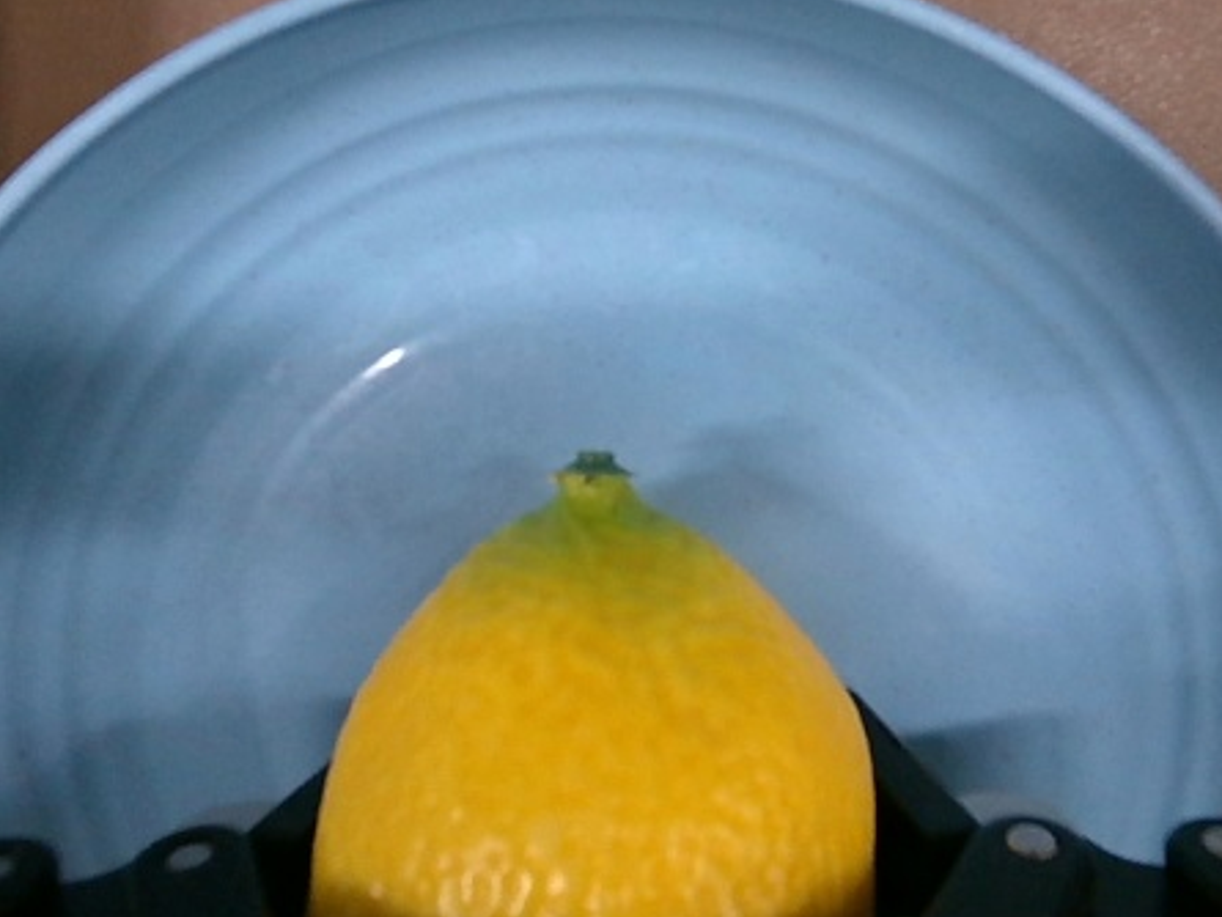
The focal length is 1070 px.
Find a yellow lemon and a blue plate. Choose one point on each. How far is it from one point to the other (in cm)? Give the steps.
Yellow lemon: at (600, 764), depth ≈ 9.4 cm
Blue plate: at (1003, 380), depth ≈ 13.5 cm
Gap in the image plane ≈ 5.7 cm
Depth gap = 13.5 - 9.4 = 4.1 cm
Straight-line distance = √(gap in the image plane² + depth gap²) = √(5.7² + 4.1²) = 7.0 cm
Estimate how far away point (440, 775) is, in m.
0.10
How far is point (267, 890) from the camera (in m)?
0.10
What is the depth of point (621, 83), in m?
0.13
